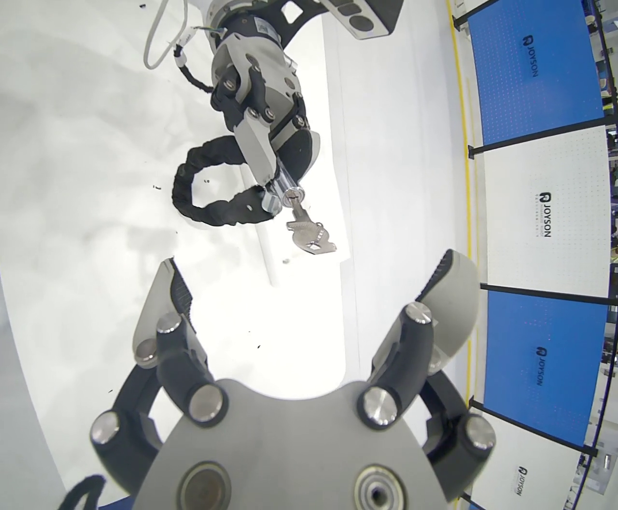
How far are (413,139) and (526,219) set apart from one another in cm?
160.3

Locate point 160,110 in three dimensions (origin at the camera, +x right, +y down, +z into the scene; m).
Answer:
(-0.234, -0.225, 0.369)

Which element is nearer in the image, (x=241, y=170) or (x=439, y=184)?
(x=241, y=170)

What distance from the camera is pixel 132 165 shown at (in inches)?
13.94

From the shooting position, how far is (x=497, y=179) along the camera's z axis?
8.025 feet

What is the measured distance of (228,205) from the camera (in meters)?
0.211

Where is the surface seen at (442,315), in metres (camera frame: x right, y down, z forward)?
(0.054, 0.026, 0.085)

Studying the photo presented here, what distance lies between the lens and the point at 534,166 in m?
2.175

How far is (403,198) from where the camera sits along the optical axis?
1.812 meters

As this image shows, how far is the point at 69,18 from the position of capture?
28.8 cm

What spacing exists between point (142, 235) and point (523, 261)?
10.748 ft

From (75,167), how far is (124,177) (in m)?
0.062

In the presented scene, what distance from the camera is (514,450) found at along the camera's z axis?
230.1 cm

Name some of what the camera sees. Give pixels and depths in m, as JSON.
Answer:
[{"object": "silver key", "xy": [310, 233], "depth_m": 0.173}, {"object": "lock", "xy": [282, 187], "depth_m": 0.175}]

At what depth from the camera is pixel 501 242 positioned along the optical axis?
246.0 cm

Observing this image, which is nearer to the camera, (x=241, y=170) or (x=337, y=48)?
(x=241, y=170)

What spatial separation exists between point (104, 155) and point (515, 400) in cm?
386.7

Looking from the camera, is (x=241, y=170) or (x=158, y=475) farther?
(x=241, y=170)
